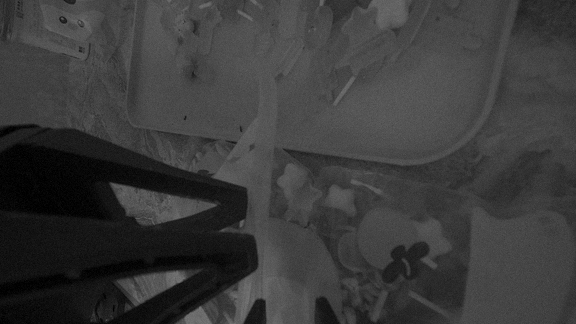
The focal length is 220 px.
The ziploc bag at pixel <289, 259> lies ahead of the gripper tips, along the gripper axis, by 1.1 inches.
